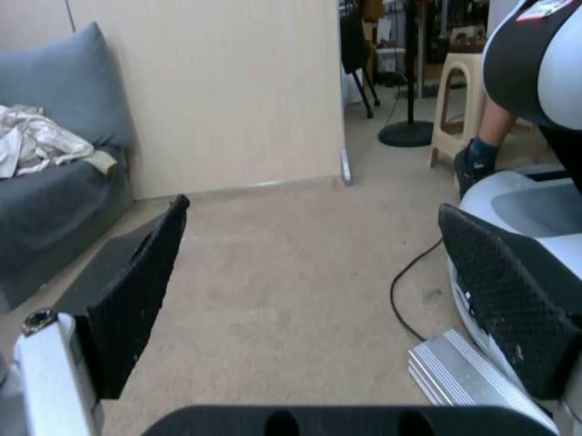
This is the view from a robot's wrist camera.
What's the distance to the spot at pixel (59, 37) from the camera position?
1.45m
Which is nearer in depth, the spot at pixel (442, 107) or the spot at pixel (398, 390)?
the spot at pixel (398, 390)
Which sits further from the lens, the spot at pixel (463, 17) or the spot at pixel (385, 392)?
the spot at pixel (463, 17)
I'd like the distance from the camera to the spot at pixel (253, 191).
1.51m
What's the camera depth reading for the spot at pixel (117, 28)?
1.40m
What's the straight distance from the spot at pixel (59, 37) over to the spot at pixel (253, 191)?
1.11m
